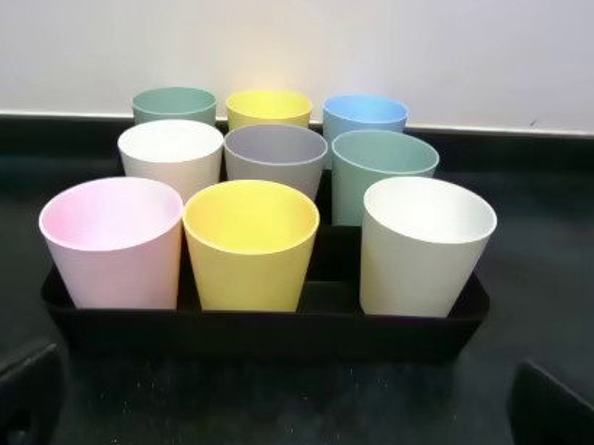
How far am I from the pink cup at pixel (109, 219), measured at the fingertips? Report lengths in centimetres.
approx 22.0 cm
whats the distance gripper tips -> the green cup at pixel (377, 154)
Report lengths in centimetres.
Estimated at 29.9 cm.
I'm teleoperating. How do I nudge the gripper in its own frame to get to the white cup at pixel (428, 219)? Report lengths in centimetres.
Go 9.2 cm right, 5.0 cm down and 20.4 cm forward.
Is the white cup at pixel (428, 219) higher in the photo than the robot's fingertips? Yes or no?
Yes.
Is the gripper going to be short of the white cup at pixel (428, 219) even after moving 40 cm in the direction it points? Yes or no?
No.
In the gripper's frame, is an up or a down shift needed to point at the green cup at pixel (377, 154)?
The gripper should go down.
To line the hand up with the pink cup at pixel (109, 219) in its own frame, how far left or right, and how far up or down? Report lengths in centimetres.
Aligning the claw with the pink cup at pixel (109, 219) in the gripper frame takes 10.7 cm left and 4.8 cm down.
